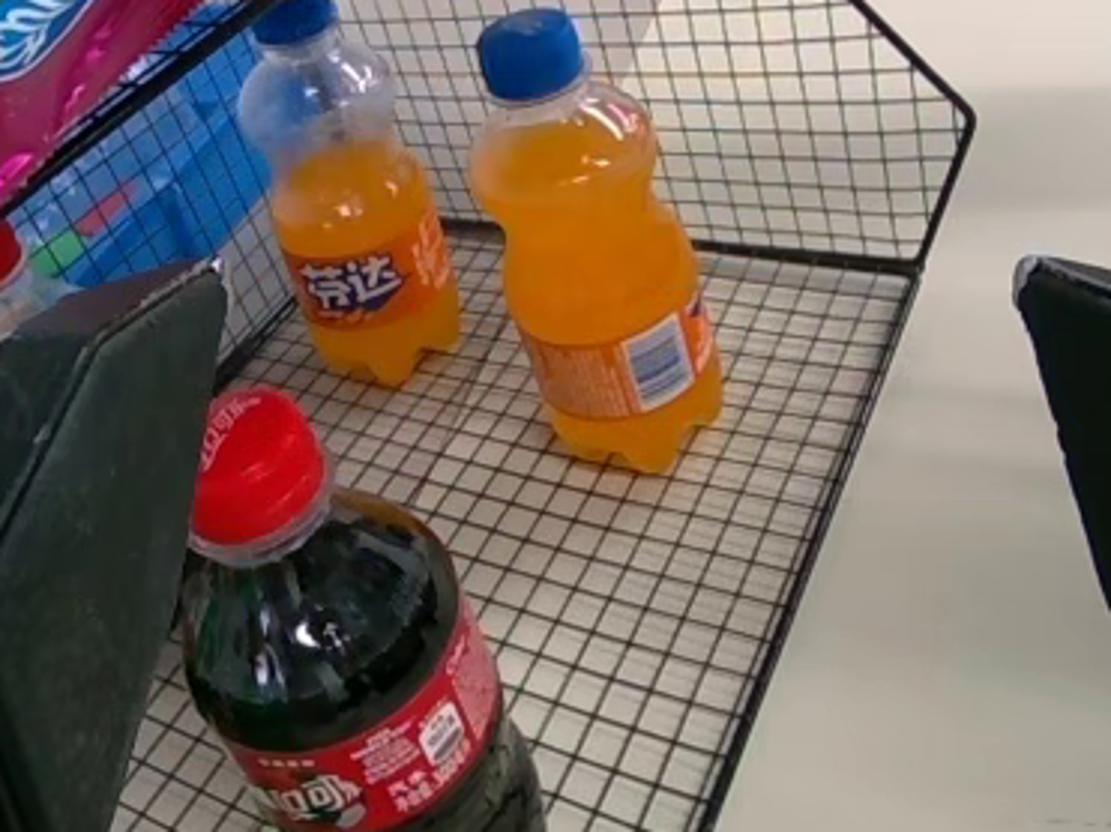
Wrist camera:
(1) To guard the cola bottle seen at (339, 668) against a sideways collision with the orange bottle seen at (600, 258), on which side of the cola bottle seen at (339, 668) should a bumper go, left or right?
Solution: right
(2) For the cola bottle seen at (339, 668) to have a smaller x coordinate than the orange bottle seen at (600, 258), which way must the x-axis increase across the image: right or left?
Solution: right
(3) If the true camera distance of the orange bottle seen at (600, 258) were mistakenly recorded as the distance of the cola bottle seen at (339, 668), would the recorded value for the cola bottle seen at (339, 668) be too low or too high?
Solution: too high
